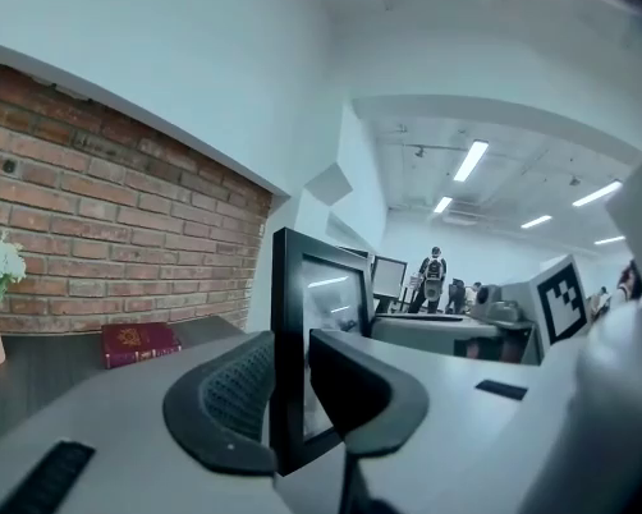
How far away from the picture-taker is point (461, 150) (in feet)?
8.06

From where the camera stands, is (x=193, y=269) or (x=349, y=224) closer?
(x=193, y=269)

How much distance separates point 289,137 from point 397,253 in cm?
445.0

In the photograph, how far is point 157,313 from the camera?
56.0 cm

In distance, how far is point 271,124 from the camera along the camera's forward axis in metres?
0.72

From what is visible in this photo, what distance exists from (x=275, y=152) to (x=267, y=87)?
0.976 ft

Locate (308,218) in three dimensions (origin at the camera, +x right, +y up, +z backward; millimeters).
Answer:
(-68, 225, -1095)

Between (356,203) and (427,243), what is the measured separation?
126.91 inches

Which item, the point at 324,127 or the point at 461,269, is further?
the point at 461,269

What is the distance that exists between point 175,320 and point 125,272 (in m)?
0.29

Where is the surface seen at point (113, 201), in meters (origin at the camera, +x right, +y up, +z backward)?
(-0.597, 0.152, -0.355)

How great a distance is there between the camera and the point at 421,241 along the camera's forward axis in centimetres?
457.9

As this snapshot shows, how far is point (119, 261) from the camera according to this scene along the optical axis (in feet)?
1.34

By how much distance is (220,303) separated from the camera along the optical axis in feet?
2.79

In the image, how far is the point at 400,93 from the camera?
88.3 centimetres

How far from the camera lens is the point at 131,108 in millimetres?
259

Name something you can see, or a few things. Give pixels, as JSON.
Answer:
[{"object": "brick wall", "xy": [77, 215]}]

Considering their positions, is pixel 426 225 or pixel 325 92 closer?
pixel 325 92
